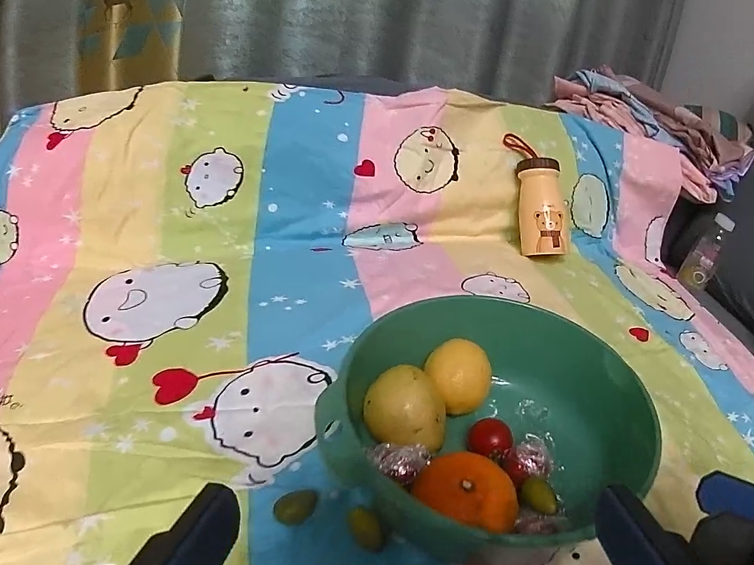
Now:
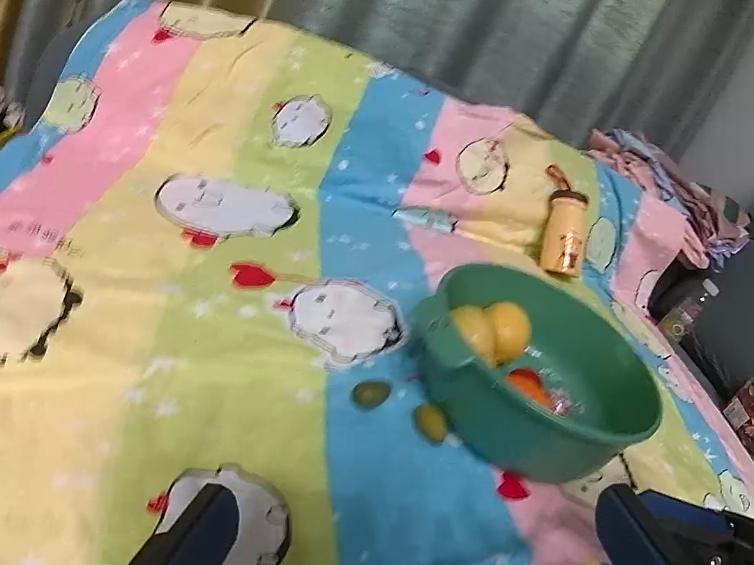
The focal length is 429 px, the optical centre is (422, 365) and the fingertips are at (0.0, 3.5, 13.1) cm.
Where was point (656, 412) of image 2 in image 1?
[657, 443]
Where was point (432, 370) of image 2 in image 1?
[360, 463]
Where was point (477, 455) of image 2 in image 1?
[427, 554]
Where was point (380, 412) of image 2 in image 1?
[310, 525]
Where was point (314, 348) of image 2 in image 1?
[237, 460]
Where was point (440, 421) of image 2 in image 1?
[375, 526]
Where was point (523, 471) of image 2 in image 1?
[485, 563]
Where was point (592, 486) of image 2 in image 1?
[584, 549]
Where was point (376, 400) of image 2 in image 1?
[301, 514]
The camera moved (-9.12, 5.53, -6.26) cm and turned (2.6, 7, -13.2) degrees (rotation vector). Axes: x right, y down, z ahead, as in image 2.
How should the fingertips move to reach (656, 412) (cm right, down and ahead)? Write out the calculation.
Same point in image 1: (657, 443)
Lens distortion: too large to triangulate
Depth by eye ≈ 30.4 cm
Right of the camera ≈ 18.7 cm
Down from the camera ≈ 3.7 cm
Offset = (right, down, depth) - fingertips = (18.7, 3.7, 30.4) - (0.0, 3.5, 13.1) = (18.7, 0.2, 17.3) cm
Would closing now pinch that exact spot? no
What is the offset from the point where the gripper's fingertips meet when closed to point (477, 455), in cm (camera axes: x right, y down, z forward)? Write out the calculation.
Same point in image 1: (427, 554)
Lens distortion: small
Without the rotation = (427, 554) rotated by (-2.6, -7, 13.2) degrees = (327, 570)
Disparity in x = 327 - 477 = -150 px
Pixels from centre = 327 - 422 = -95 px
Depth = (focal length · move right - pixels from centre · move ahead) / disparity = (429 · (-9.12) - (-95) · (-6.26)) / (-150) = (-3912.48 - 594.7) / (-150) = -4507.18 / (-150) = 30.0 cm
Right of the camera ≈ 3.9 cm
Down from the camera ≈ 6.5 cm
Offset = (right, down, depth) - fingertips = (3.9, 6.5, 30.0) - (0.0, 3.5, 13.1) = (3.9, 3.0, 16.9) cm
Would closing now pinch that exact spot? no
